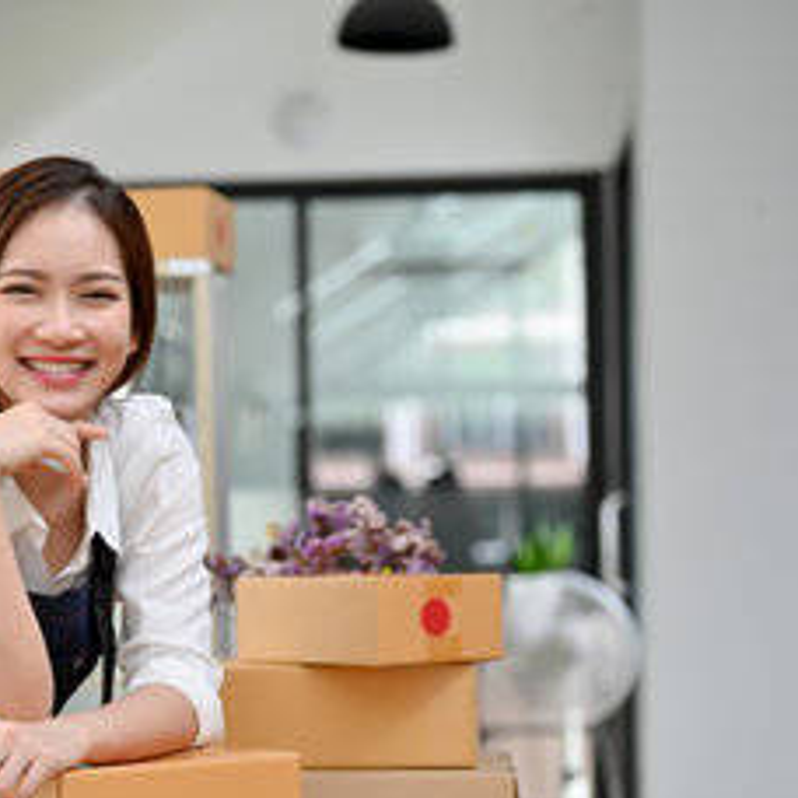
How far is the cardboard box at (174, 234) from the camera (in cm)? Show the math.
Endpoints: (139, 209), (233, 209)
Physical span ≈ 16.4 cm
Apparent span = 233 - 139 = 94 px
Focal length ≈ 2010 px
Depth = focal length * physical span / apparent span = 2010 * 16.4 / 94 = 350.7 cm
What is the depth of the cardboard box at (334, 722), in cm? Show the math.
Endpoints: (223, 714), (478, 717)
Physical span ≈ 23.6 cm
Apparent span = sqrt((478 - 223)^2 + (717 - 714)^2) = 255 px
Depth = focal length * physical span / apparent span = 2010 * 23.6 / 255 = 186.0 cm
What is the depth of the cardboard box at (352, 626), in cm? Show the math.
Endpoints: (234, 623), (503, 619)
Physical span ≈ 24.5 cm
Apparent span = sqrt((503 - 234)^2 + (623 - 619)^2) = 269 px
Depth = focal length * physical span / apparent span = 2010 * 24.5 / 269 = 183.1 cm
